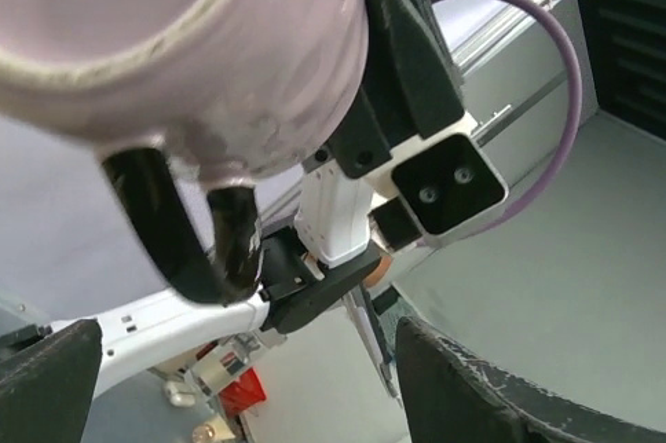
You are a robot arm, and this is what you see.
finger-to-handle at pixel 240,220 gap (millimetres) ... 30
